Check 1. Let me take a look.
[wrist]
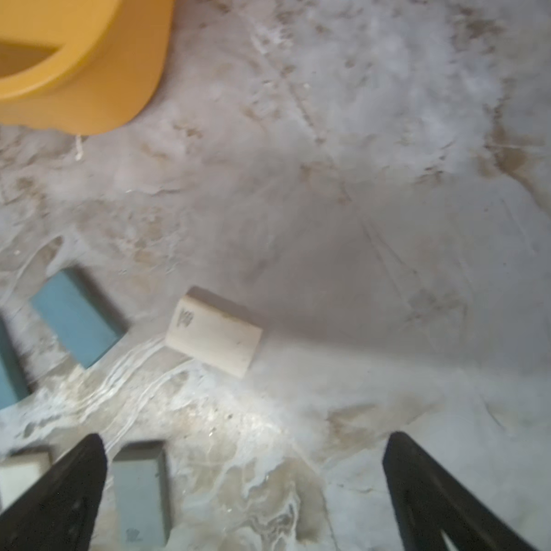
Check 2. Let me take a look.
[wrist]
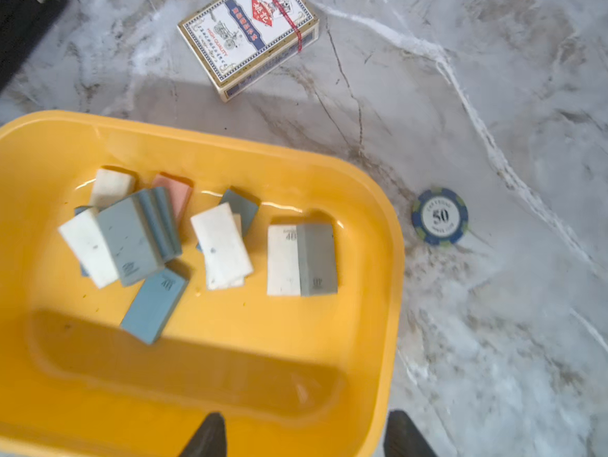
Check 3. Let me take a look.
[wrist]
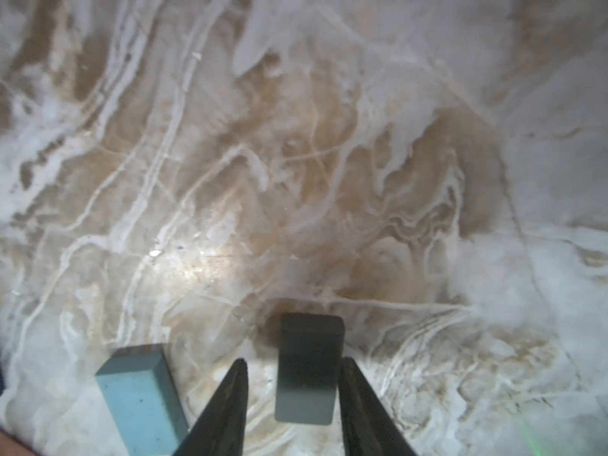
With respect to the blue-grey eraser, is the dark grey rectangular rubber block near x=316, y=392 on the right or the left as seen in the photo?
right
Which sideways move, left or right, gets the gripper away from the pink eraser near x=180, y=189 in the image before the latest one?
right
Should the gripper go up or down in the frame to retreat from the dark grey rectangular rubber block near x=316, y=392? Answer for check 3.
up
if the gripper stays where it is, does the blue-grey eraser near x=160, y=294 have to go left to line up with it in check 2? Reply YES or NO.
NO
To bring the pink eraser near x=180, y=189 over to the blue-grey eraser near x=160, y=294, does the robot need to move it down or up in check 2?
down
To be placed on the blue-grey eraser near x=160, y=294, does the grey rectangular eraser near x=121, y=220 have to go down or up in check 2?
down
